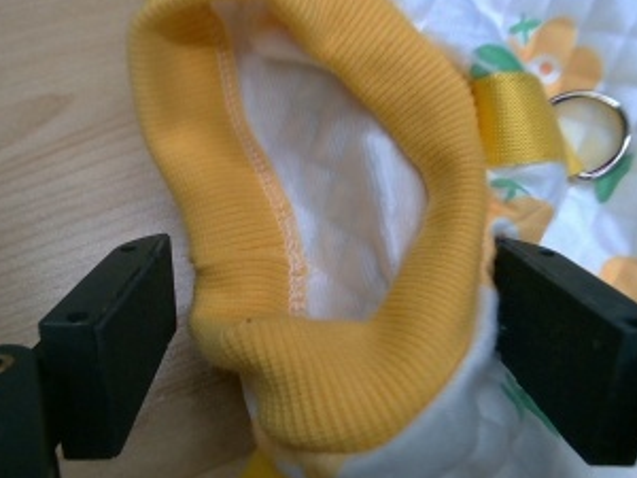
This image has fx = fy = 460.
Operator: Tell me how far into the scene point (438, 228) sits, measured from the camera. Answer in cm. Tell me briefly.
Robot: 9.1 centimetres, roughly.
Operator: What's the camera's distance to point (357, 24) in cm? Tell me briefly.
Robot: 9.7 centimetres, roughly.
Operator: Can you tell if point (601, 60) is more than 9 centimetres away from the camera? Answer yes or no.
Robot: yes
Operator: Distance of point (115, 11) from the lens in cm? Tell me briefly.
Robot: 14.4 centimetres, roughly.
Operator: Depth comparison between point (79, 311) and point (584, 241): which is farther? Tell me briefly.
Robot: Point (584, 241).
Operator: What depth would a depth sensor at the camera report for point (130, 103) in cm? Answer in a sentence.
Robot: It's 13.2 centimetres away.
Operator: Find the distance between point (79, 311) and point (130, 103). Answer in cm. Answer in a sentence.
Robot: It's about 8.7 centimetres.
